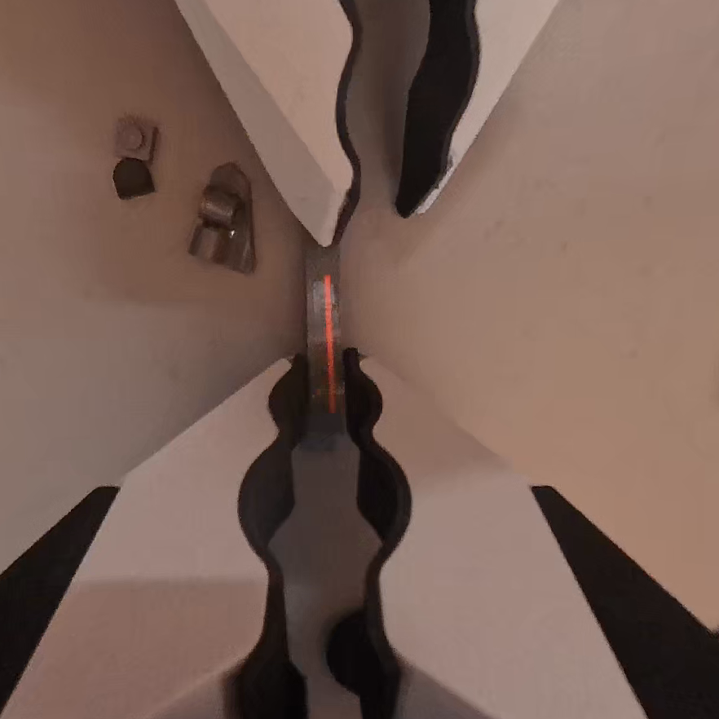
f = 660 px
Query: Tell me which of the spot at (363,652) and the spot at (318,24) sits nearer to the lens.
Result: the spot at (318,24)
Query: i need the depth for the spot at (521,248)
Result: approximately 15.8 centimetres
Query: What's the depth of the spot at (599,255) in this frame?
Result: approximately 15.9 centimetres
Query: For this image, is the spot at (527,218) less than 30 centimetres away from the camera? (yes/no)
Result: yes
